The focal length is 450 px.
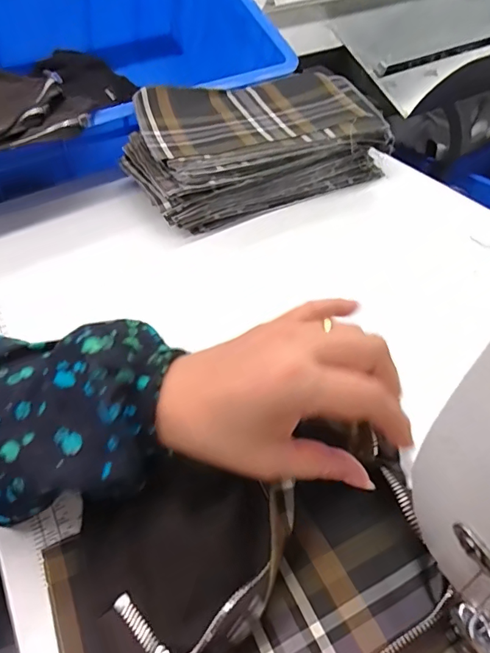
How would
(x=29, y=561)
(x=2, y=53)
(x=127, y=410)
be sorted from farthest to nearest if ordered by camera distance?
(x=2, y=53) → (x=29, y=561) → (x=127, y=410)

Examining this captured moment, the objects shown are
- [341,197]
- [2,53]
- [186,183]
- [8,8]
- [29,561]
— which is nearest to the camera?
[29,561]

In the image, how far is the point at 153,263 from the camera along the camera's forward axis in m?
0.498

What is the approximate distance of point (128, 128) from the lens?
569 mm

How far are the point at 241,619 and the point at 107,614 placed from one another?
7.4 centimetres

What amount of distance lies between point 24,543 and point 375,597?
210 mm

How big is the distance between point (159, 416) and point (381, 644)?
163 millimetres

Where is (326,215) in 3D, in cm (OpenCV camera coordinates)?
(9.3, -12.7, 51.7)

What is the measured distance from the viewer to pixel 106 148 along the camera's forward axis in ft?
1.892

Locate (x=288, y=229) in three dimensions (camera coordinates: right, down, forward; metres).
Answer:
(0.048, -0.107, 0.501)

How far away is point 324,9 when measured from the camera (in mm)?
1051

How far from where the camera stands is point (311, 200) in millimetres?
522

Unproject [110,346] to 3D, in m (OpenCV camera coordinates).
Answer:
(-0.074, 0.011, 0.248)

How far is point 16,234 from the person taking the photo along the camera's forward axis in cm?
50.4

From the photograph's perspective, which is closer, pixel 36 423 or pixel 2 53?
pixel 36 423

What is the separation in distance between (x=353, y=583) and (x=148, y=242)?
0.375 meters

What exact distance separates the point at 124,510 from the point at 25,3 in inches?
31.00

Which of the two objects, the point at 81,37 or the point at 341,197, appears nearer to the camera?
the point at 341,197

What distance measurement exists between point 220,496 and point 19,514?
0.116m

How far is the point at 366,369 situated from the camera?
23.3 centimetres

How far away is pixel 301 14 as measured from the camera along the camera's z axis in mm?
1019

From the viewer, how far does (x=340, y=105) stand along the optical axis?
1.780 ft

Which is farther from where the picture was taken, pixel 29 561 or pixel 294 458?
pixel 29 561
